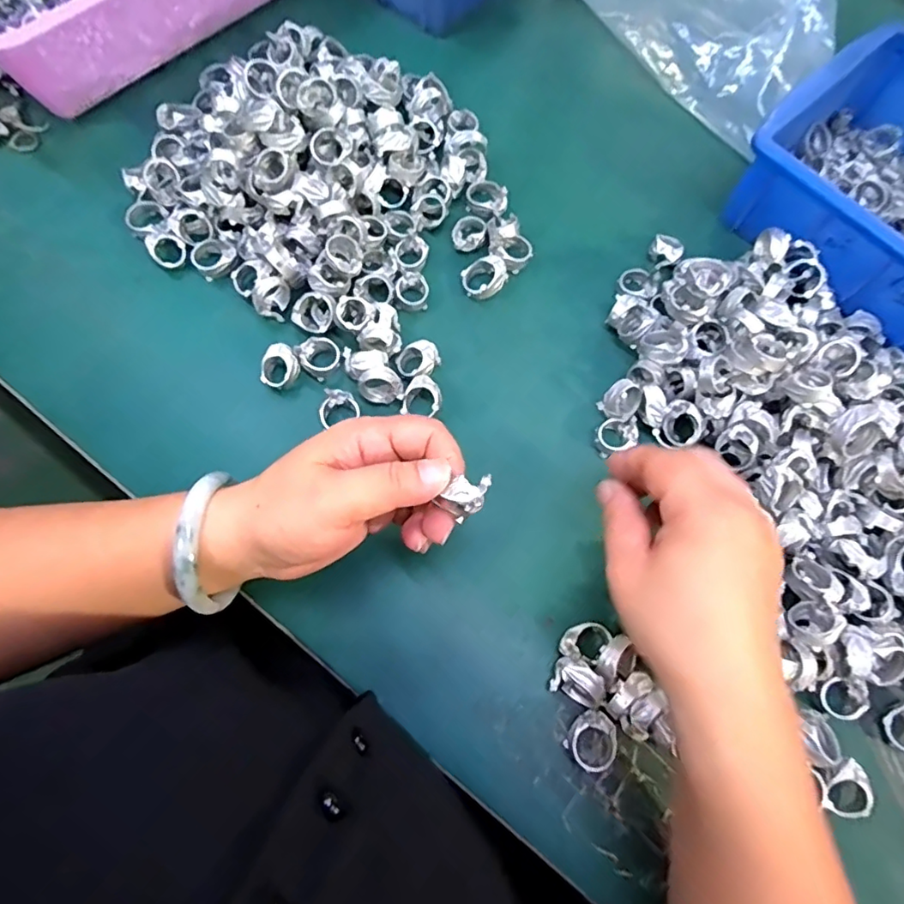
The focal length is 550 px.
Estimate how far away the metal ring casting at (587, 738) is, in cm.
29.8
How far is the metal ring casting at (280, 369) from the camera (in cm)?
35.9
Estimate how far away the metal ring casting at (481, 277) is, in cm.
39.1
